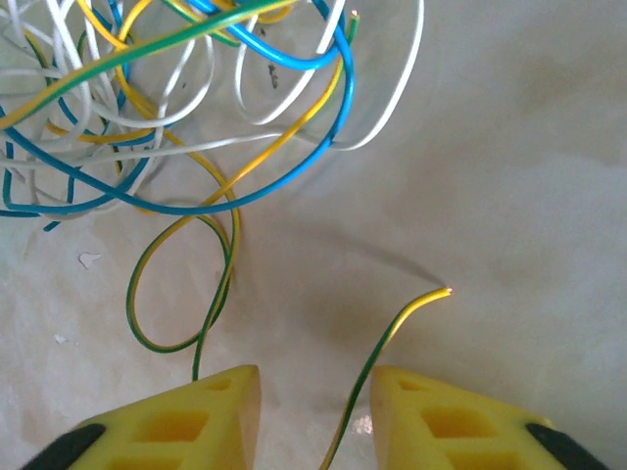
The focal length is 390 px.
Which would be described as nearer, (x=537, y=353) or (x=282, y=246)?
(x=537, y=353)

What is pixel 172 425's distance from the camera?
71 millimetres

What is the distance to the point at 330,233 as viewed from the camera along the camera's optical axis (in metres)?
0.098

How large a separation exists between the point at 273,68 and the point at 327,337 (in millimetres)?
72

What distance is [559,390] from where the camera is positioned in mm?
76

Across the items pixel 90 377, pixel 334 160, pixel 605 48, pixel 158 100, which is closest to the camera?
pixel 605 48

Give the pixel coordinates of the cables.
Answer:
[177,117]

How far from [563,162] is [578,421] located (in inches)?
2.00

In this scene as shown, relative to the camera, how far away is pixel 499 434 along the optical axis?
0.061 m

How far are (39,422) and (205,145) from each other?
197 mm

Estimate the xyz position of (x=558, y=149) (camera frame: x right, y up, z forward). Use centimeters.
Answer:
(4.5, 1.7, 7.1)

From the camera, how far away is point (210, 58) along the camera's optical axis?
0.108m

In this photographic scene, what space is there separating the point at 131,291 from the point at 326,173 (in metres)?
0.093

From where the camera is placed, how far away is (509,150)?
75mm

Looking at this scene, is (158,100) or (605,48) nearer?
(605,48)

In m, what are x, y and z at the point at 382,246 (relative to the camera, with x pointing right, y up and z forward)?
(0.016, -0.002, 0.091)

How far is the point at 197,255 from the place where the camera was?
0.124 meters

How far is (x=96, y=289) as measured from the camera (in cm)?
15.8
